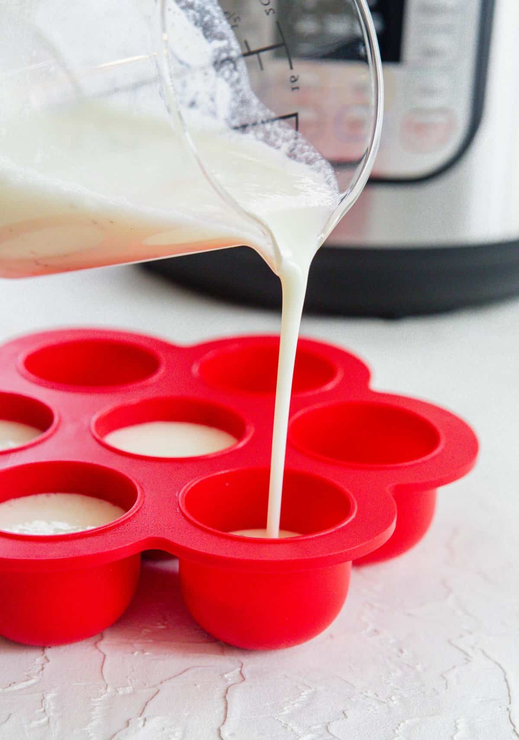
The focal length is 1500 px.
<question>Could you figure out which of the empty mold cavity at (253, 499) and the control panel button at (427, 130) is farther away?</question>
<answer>The control panel button.</answer>
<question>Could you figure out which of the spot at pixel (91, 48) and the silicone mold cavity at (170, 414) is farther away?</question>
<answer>The silicone mold cavity at (170, 414).</answer>
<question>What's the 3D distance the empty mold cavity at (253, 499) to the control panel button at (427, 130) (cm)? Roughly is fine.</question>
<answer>20cm.</answer>
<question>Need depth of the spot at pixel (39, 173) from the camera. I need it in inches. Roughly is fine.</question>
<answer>16in.</answer>
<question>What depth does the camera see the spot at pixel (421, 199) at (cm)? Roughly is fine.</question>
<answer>61cm.</answer>
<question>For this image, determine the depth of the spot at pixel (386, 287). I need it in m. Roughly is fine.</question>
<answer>0.62m.</answer>
